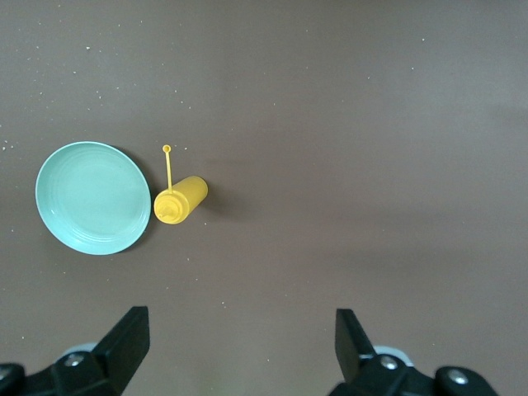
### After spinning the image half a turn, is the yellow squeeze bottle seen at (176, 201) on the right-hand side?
yes

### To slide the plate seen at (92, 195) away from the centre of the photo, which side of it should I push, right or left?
right

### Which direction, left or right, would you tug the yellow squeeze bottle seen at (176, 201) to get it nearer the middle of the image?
right

